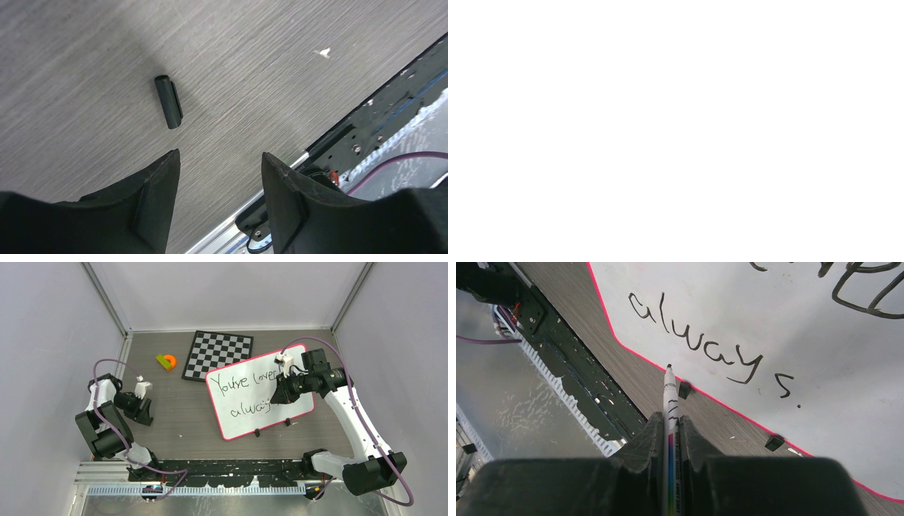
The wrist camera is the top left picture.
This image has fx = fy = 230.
[request] What's the distance to the small black cap @ (168, 101) from the camera position?
[reply] 175 mm
[request] How far should the hand move laterally to line up with the small black cap @ (168, 101)?
[reply] 40 mm left
